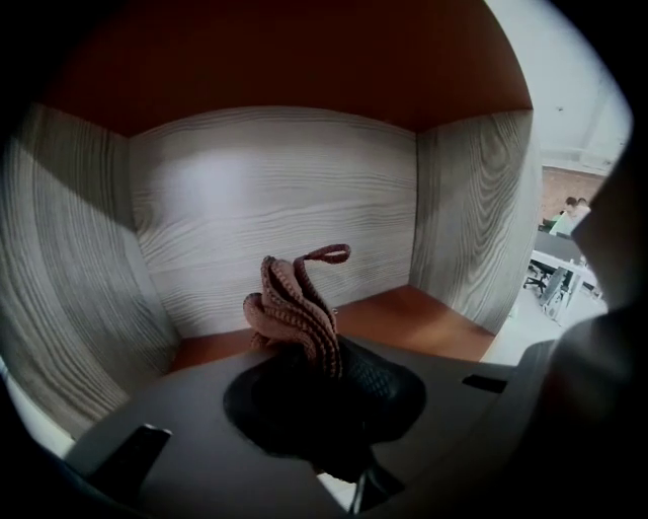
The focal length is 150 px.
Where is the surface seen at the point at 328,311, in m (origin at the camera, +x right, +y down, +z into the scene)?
(0.003, 0.035, 0.099)

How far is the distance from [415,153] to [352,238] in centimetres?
14.2

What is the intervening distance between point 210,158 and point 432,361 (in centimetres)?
19.0

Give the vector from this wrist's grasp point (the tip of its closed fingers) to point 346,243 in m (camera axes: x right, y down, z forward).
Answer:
(0.015, -0.070, 0.047)

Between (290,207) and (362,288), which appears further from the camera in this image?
(362,288)

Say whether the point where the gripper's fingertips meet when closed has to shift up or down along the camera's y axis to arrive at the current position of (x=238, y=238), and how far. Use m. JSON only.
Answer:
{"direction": "up", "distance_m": 0.071}

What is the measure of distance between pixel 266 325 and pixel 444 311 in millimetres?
191

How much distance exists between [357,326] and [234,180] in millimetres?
177

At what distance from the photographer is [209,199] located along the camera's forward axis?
0.101 m

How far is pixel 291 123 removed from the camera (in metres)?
0.102

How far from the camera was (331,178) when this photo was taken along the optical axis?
13.1 cm

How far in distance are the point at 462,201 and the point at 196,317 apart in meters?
0.294

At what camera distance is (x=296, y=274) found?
0.102 metres

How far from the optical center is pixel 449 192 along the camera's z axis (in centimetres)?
13.0

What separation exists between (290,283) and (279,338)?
3.8 centimetres

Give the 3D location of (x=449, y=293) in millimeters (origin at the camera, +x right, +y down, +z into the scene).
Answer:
(147, 40, 149)

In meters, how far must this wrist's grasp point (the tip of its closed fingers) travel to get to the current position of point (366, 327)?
0.054

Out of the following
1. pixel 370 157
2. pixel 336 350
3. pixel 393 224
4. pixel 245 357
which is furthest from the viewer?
pixel 393 224

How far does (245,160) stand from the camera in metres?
0.102

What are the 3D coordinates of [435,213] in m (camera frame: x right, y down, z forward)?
(0.131, -0.054, 0.152)

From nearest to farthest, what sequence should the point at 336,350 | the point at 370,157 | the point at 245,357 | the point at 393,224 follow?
the point at 245,357 → the point at 336,350 → the point at 370,157 → the point at 393,224

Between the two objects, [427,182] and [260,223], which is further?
[427,182]

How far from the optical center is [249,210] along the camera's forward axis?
11.6 cm

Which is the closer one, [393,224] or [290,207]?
[290,207]

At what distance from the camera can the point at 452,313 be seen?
0.473 ft

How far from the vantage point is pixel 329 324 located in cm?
9.5

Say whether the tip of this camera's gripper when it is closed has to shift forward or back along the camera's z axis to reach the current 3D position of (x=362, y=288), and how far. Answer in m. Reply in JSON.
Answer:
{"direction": "forward", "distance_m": 0.073}
